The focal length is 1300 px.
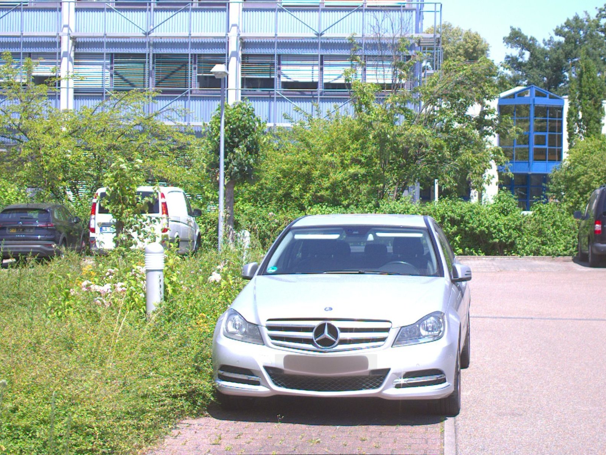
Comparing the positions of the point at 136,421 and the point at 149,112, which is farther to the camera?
the point at 149,112

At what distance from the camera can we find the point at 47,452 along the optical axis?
6.63m

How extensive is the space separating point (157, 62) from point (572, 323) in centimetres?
3138

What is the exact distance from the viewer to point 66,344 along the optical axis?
9.18 meters

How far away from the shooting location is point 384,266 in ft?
39.0

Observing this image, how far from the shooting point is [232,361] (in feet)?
29.8

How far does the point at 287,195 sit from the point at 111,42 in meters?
13.9

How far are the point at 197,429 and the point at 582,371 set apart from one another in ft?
15.2

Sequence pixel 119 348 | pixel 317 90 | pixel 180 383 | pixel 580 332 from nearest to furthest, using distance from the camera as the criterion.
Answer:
pixel 180 383 → pixel 119 348 → pixel 580 332 → pixel 317 90

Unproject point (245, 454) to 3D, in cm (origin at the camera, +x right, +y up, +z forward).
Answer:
(-35, -139, 801)

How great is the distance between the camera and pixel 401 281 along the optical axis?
9.88 metres

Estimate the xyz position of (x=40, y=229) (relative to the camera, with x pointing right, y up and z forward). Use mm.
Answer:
(-6103, -51, 30292)

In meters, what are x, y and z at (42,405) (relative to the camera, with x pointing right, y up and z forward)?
(-1.40, -0.95, 6.99)

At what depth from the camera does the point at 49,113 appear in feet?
125

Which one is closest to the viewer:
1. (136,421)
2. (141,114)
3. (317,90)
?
(136,421)

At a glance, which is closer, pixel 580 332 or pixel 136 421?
pixel 136 421

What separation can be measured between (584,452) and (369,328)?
1.66 m

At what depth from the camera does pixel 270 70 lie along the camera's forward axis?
51771 millimetres

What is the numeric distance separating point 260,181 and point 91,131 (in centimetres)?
827

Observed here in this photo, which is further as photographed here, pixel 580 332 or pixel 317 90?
pixel 317 90

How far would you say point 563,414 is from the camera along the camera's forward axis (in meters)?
9.61

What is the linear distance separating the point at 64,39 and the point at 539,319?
106 ft

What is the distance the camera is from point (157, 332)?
34.6 feet
